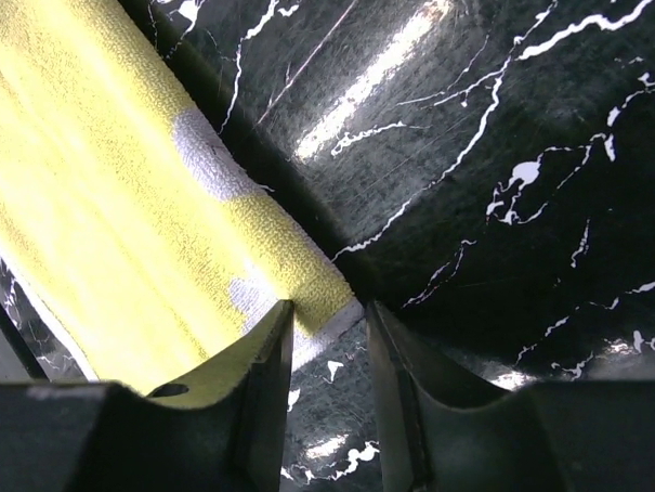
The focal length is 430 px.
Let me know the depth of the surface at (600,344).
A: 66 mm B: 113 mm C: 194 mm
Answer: B
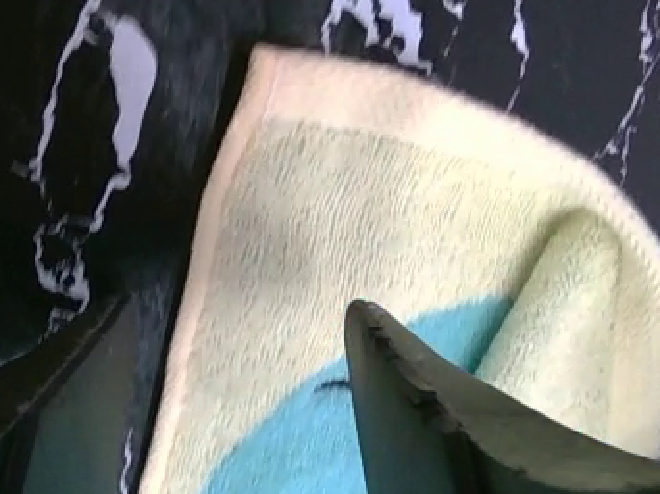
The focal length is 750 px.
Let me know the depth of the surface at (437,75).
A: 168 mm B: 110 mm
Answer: A
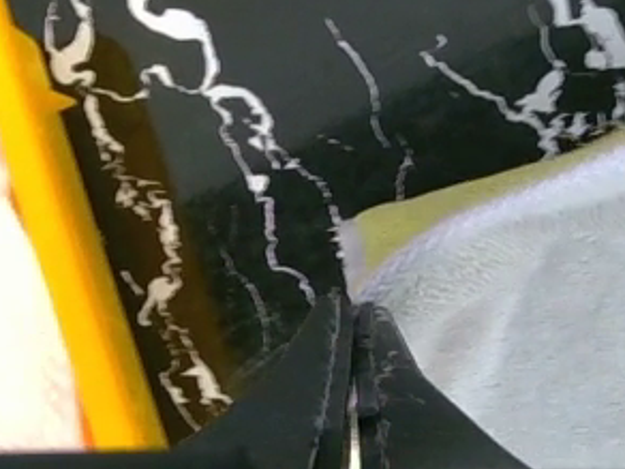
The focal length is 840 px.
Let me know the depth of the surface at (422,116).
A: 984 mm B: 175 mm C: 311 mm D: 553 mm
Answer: C
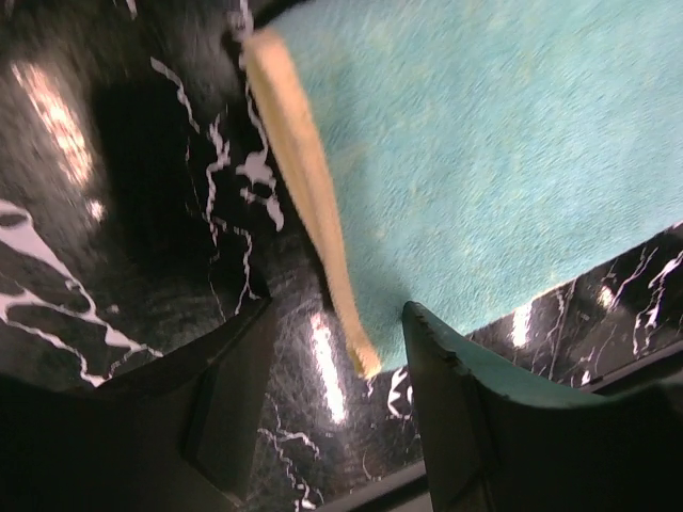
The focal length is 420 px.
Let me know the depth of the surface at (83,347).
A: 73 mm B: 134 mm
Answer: B
